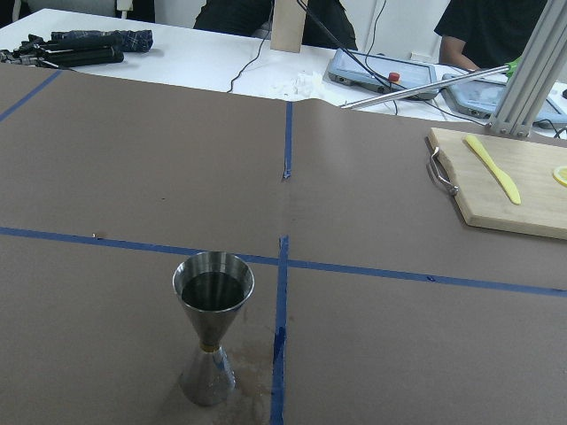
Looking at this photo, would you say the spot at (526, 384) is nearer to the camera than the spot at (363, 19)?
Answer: Yes
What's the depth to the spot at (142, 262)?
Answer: 40.4 centimetres
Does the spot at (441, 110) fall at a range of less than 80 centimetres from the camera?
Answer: No
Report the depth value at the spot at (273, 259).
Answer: 42.9 centimetres
